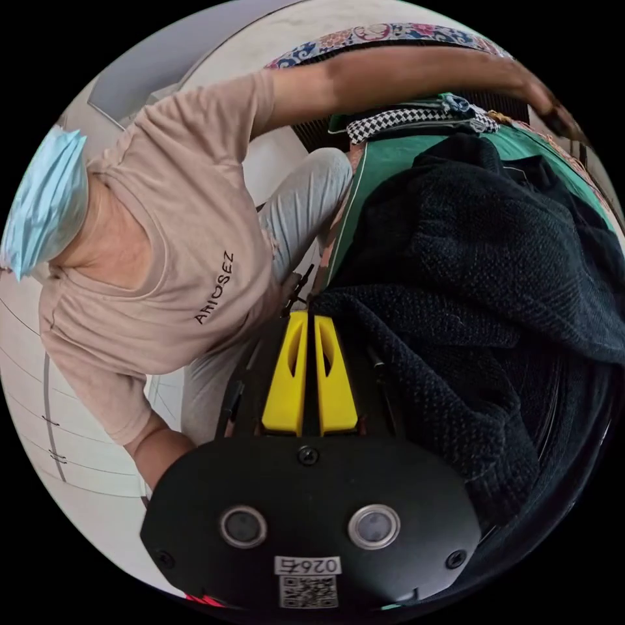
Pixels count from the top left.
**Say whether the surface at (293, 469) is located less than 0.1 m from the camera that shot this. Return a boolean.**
True

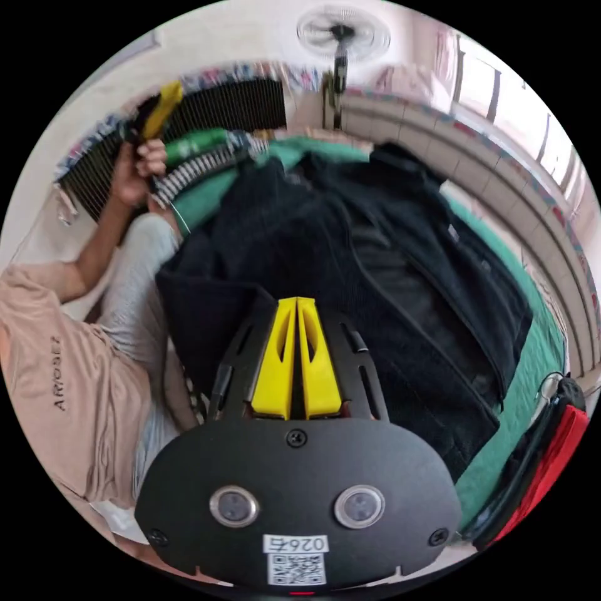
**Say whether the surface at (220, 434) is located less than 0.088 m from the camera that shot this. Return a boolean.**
True

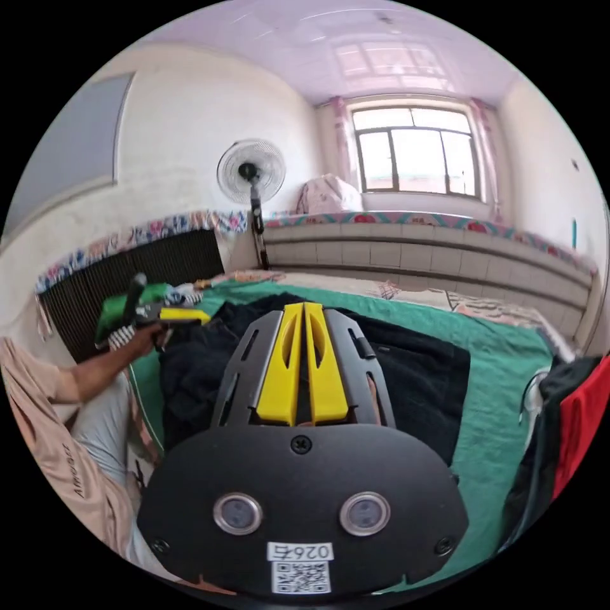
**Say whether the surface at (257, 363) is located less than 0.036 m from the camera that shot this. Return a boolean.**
False

